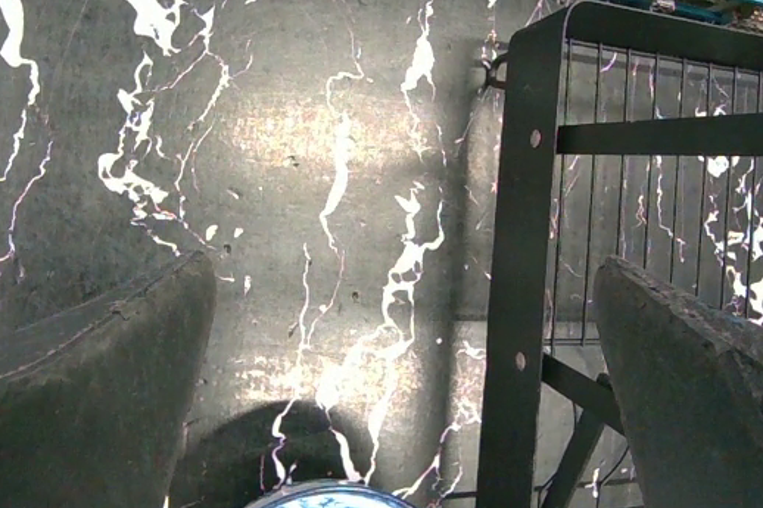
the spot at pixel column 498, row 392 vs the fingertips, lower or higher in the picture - Lower
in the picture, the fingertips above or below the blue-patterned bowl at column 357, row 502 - Above
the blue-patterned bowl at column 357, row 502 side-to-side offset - Left: 22 millimeters
